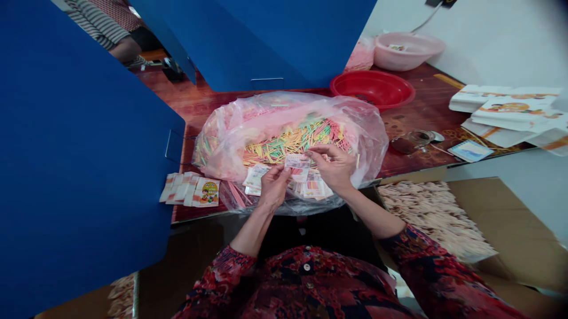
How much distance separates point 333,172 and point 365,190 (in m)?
0.42

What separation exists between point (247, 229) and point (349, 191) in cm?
22.8

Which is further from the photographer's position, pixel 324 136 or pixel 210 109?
pixel 210 109

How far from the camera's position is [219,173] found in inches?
16.09

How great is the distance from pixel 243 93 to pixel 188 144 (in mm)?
430

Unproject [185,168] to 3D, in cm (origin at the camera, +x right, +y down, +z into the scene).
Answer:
(-32.5, 4.5, 47.9)

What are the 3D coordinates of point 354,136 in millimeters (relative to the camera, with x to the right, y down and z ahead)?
(267, -105, 492)

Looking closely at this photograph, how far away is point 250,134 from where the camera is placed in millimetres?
397

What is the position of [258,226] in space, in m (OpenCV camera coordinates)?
(-0.044, 0.184, 0.287)

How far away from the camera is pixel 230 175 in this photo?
0.41 metres

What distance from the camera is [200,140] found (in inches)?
17.40

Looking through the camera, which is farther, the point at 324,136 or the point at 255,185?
the point at 324,136

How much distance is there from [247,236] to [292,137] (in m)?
0.40

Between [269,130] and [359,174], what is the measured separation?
0.34 metres

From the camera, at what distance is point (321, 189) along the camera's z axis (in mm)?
391

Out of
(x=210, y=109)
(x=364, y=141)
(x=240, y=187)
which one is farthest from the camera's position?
(x=210, y=109)

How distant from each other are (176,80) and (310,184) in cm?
97.2

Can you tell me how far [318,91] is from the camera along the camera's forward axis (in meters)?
0.70

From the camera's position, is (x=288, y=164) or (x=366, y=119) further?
(x=366, y=119)

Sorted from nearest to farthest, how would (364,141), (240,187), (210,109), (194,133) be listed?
(240,187) < (364,141) < (194,133) < (210,109)

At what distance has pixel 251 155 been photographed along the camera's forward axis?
0.46 m

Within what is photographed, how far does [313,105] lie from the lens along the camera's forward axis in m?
0.42

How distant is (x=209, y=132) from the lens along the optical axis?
0.44m
